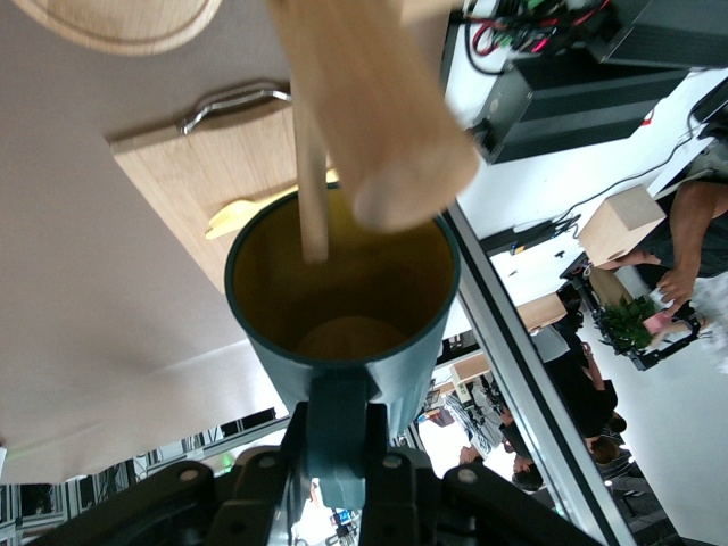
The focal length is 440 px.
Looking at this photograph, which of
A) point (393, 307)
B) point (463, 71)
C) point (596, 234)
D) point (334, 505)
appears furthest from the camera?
point (596, 234)

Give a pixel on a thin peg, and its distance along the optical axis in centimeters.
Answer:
(309, 182), 14.1 centimeters

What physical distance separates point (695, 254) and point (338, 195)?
1.700 metres

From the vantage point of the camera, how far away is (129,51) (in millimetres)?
316

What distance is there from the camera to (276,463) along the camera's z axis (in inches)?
4.59

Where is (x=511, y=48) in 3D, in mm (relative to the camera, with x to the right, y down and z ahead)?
(145, -232, 443)

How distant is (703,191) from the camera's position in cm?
145.2

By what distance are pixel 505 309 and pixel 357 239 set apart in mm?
321

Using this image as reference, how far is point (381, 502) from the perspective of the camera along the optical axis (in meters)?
0.094

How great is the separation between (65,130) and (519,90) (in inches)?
17.52

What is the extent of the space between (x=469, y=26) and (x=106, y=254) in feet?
1.548

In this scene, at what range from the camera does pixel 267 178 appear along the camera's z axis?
48.3 centimetres

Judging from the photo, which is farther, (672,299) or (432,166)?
(672,299)

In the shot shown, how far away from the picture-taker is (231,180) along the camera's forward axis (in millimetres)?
465

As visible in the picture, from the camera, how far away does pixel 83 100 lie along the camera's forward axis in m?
0.345

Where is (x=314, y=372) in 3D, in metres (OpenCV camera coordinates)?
(-0.016, 0.029, 0.134)

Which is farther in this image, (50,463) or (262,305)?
(50,463)

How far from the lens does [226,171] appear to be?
1.479 feet
